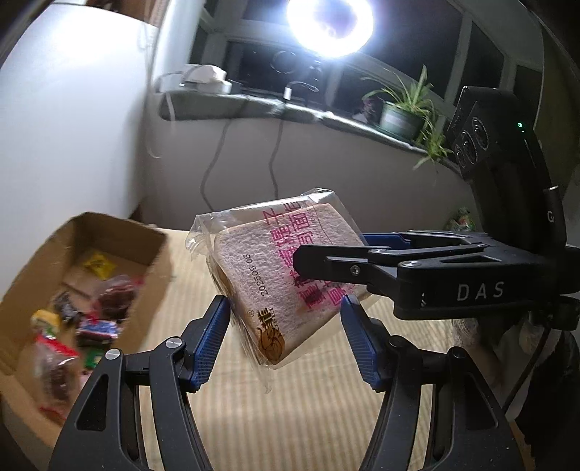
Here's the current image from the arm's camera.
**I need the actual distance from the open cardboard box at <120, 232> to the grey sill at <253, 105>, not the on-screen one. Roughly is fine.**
17 in

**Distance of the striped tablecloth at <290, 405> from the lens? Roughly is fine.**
7 in

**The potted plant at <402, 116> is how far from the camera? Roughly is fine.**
22 in

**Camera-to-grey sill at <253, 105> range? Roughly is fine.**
19 in

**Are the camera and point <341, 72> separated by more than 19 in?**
Yes

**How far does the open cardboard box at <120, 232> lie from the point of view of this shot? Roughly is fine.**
9 in

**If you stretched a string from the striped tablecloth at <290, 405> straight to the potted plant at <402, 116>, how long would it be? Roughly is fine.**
31 in

